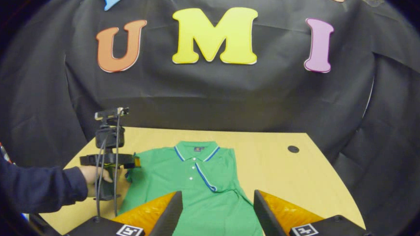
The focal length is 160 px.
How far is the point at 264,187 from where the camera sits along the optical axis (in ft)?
1.36

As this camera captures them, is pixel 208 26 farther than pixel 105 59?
No

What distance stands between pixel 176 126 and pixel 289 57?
651 mm

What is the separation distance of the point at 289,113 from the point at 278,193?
1.472ft

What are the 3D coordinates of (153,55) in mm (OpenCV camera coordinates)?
(-253, -320, 605)

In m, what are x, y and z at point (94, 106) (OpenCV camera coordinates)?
(-0.684, -0.093, 0.722)

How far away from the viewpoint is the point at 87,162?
25.8cm

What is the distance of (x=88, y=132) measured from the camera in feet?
2.51

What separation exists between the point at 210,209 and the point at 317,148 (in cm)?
58.0

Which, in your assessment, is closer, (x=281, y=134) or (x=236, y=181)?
(x=236, y=181)

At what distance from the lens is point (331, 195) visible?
32.1 centimetres

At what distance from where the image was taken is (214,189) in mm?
400

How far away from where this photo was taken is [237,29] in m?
0.53

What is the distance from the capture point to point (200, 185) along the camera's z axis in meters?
0.42

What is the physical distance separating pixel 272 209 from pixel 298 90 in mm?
668

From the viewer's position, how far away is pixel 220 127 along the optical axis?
74.9 centimetres

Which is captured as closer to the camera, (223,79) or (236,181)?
(236,181)
